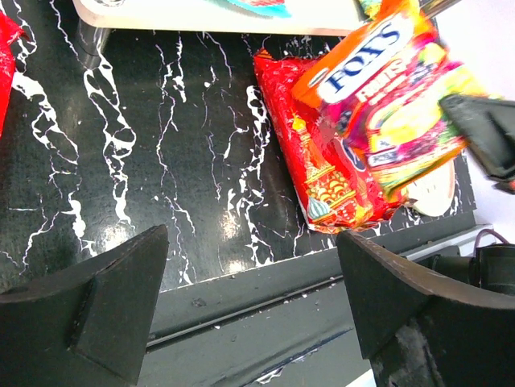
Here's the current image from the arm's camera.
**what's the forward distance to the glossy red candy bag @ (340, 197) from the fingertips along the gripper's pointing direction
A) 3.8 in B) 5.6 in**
B

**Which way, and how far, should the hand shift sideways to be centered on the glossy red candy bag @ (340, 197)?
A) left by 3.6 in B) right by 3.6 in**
B

